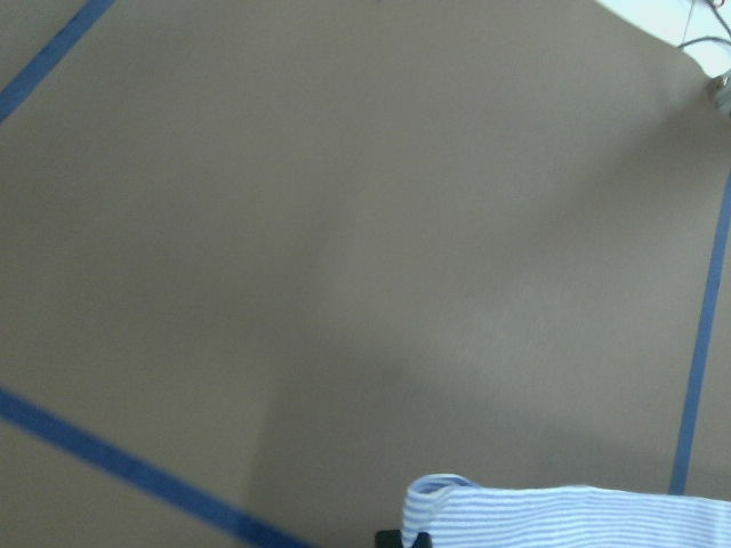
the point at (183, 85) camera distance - 27.4 cm
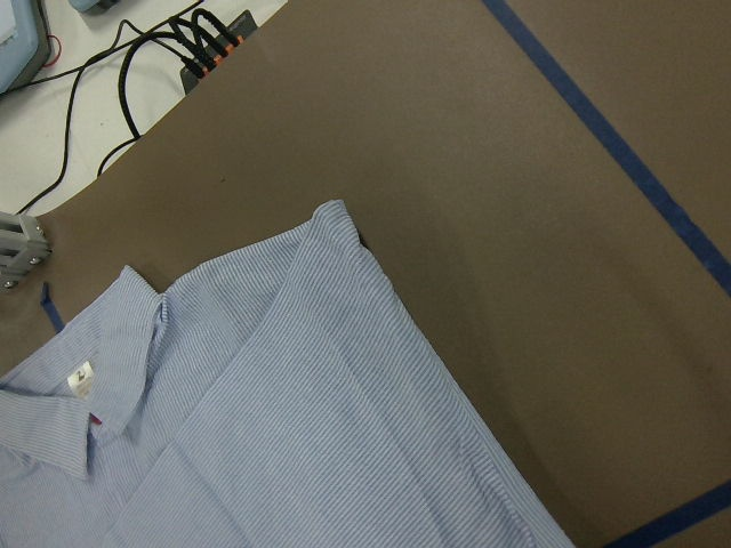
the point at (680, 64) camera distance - 28.5 cm
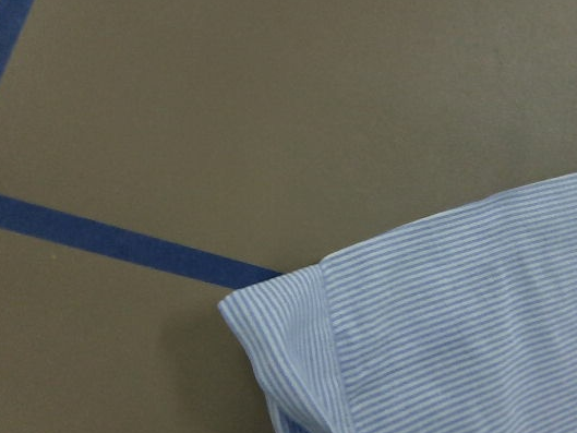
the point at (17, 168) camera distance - 16.4 cm
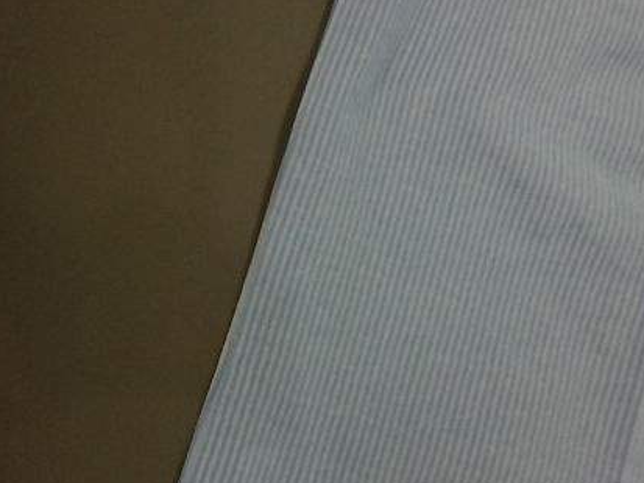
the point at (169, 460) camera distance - 20.9 cm
